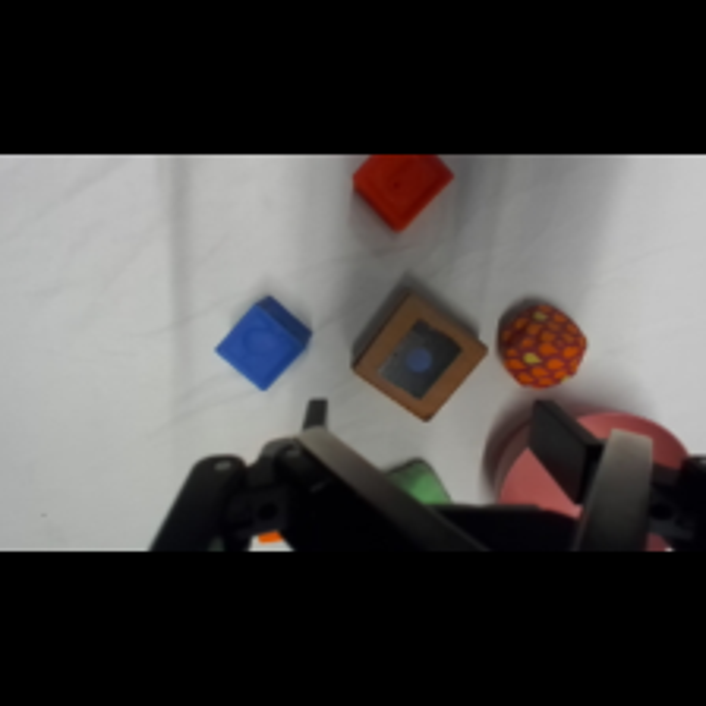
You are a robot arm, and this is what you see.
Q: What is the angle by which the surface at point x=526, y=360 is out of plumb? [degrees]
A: About 58°
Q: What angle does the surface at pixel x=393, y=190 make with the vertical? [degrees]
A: About 85°
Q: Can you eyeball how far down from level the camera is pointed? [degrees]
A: About 76°
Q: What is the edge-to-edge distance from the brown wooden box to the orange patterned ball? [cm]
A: About 1.8 cm
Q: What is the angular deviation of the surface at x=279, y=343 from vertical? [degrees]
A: About 89°
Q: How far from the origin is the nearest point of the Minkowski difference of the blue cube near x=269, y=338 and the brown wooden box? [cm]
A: About 4.5 cm
